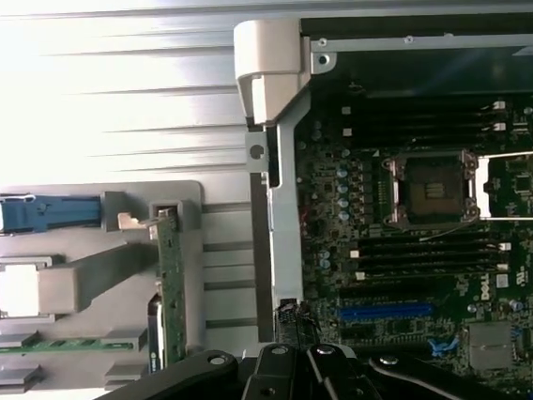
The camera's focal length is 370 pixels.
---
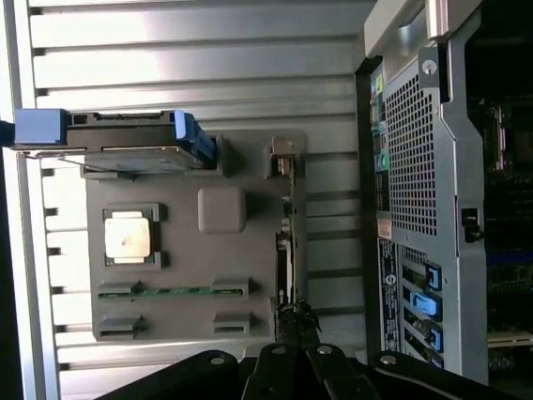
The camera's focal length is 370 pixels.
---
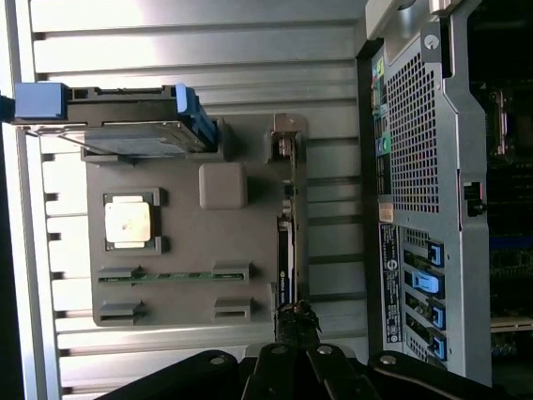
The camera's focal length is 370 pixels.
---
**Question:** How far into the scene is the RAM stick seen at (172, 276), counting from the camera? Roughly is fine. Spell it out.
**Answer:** Thirty-five centimetres.

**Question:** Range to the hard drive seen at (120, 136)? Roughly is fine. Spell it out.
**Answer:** Twenty-five centimetres.

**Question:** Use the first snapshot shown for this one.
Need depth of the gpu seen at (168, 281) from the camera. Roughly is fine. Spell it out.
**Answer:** Thirty-one centimetres.

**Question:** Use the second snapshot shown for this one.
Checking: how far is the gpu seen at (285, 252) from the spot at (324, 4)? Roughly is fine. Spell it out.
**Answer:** Twenty-six centimetres.

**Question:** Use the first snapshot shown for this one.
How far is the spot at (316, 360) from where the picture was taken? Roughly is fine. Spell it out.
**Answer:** Ten centimetres.

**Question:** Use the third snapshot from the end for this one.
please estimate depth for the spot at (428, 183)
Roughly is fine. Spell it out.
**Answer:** Thirty-six centimetres.

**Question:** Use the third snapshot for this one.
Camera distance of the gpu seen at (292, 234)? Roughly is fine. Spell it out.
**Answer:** Thirty centimetres.

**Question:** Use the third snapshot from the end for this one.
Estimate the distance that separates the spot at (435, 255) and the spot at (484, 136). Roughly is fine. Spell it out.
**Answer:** Thirteen centimetres.

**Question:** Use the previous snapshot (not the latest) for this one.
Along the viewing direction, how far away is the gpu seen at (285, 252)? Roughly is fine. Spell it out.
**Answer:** Thirty centimetres.

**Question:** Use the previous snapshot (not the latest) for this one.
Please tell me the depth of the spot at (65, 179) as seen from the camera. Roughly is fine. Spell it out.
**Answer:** Thirty-eight centimetres.

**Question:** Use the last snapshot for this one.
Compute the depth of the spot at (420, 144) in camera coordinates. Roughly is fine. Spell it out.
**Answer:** Twenty-six centimetres.

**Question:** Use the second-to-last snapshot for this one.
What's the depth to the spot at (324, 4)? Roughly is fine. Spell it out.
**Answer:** Thirty-eight centimetres.

